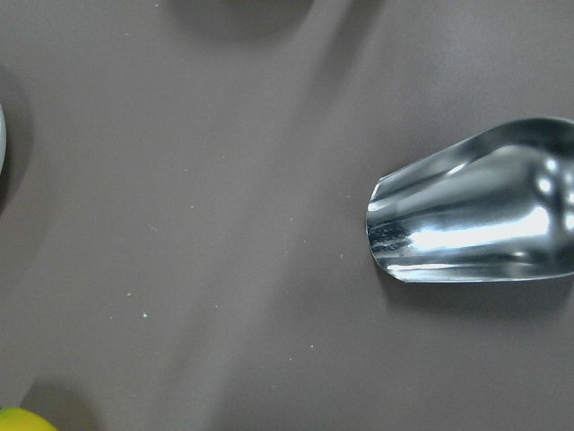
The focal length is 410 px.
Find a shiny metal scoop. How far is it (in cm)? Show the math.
Location: (479, 211)
Endpoints: (469, 137), (469, 281)
Size in pixels = 281 - 137 = 144 px
Physical size: about 9.3 cm
Distance = focal length * physical size / size in pixels = 410 * 9.3 / 144 = 26.5 cm
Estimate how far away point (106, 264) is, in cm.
30.8
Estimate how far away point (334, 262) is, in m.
0.289
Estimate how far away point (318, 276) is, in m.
0.288
